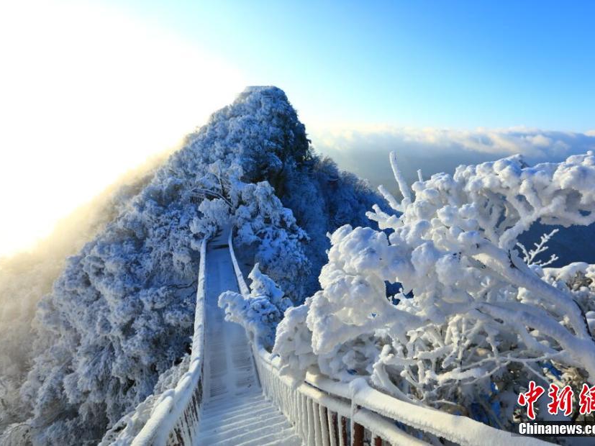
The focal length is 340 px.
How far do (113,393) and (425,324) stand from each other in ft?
54.8

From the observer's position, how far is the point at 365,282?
7.11 feet

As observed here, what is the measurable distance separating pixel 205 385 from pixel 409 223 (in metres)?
6.41

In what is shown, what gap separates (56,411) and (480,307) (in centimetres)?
2046

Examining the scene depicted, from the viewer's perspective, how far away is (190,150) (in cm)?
2227

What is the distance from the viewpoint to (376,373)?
258 cm

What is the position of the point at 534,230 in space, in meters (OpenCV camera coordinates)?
(25.23, 0.79, 35.83)

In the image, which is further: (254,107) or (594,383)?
(254,107)

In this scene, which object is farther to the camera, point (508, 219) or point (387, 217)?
point (387, 217)

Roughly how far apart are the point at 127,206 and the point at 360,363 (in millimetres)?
21303

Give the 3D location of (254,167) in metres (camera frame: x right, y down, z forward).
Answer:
(-2.73, -3.56, 21.97)

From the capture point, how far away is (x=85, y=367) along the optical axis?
15256 millimetres

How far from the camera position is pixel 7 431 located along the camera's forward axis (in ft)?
48.5

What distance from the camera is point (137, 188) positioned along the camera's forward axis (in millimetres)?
24864

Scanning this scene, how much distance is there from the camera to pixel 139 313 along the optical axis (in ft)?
49.5

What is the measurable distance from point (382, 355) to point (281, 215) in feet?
53.0

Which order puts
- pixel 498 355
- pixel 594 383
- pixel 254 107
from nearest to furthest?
pixel 594 383, pixel 498 355, pixel 254 107

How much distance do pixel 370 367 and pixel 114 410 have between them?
613 inches

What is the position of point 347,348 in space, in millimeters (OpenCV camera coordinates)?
(478, 1202, 3278)

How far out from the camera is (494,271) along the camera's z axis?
215 cm

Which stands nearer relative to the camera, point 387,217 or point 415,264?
point 415,264

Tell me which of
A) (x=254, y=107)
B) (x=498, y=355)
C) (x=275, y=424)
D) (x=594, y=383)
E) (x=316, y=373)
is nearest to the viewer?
(x=594, y=383)

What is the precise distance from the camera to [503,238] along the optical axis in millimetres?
2433
